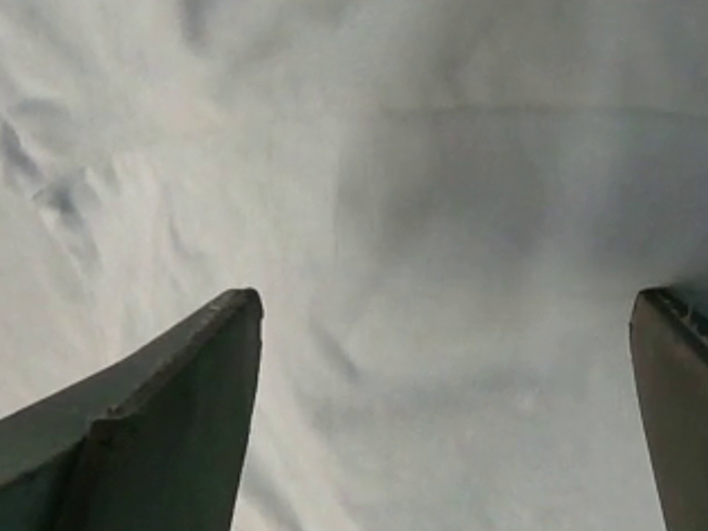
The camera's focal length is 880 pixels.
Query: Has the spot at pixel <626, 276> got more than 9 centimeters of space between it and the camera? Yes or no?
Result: yes
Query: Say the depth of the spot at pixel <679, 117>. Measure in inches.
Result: 5.1 inches.
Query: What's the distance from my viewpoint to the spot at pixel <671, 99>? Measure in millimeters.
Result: Somewhere near 130 millimeters.
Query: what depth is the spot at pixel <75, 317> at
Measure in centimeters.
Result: Roughly 28.2 centimeters.
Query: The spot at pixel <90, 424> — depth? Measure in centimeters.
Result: Around 9.3 centimeters.
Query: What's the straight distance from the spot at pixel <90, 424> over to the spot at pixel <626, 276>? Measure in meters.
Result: Close to 0.093 meters.
